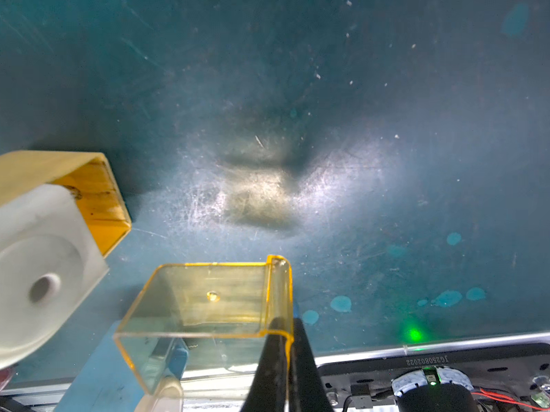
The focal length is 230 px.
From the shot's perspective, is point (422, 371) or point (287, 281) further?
point (422, 371)

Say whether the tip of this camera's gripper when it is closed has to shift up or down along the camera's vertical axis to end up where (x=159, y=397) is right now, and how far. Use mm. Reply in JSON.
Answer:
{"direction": "down", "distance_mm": 67}

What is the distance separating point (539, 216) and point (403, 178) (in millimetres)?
83

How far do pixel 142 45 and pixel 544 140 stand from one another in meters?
0.19

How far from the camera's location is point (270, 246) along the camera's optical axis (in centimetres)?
15.2

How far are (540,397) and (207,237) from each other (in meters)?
0.32

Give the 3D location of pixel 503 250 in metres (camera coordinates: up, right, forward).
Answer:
(-0.026, 0.141, 0.141)

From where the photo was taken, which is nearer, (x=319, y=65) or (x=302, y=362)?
(x=302, y=362)

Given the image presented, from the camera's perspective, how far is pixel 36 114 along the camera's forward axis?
11.9 centimetres

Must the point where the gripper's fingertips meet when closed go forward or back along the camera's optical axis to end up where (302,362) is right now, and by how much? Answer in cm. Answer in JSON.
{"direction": "back", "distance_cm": 2.5}

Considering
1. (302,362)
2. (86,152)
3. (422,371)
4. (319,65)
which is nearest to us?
(302,362)

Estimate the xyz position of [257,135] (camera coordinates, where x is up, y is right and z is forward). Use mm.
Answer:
(33, -9, 116)

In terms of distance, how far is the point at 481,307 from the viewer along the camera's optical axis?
16.7 centimetres

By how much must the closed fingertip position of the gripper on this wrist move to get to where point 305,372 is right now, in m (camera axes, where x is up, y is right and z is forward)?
(0.004, 0.007, -0.028)

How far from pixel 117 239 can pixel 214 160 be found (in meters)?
0.07

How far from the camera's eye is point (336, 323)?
188 millimetres

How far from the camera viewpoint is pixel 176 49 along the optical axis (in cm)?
10.0

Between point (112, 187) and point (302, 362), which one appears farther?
point (112, 187)

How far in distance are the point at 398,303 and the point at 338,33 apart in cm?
16.7

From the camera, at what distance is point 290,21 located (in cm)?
9.2

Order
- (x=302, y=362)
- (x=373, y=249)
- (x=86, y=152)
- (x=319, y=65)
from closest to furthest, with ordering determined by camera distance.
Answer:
1. (x=302, y=362)
2. (x=319, y=65)
3. (x=86, y=152)
4. (x=373, y=249)

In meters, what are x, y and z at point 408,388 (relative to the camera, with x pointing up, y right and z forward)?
(-0.152, 0.119, 0.206)

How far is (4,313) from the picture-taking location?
0.246ft

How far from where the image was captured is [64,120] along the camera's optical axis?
11.9cm

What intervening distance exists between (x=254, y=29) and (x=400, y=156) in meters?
0.09

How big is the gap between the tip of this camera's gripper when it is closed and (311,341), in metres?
0.12

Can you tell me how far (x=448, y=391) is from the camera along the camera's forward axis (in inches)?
8.06
